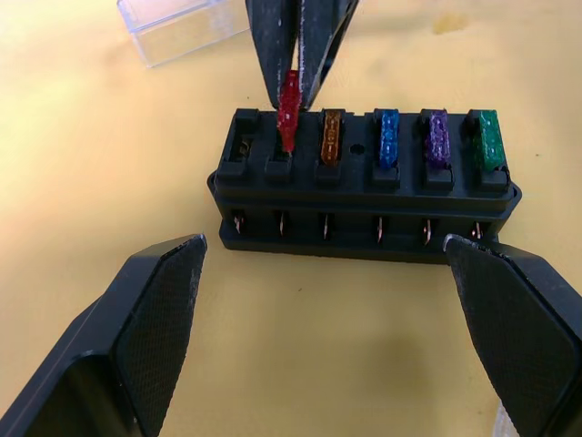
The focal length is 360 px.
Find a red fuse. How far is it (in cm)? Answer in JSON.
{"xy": [287, 109], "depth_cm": 10.7}
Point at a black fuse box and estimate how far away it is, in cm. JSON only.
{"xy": [365, 197], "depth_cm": 11.1}
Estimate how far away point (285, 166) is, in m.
0.111
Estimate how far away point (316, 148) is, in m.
0.120
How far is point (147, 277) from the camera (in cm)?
6.9
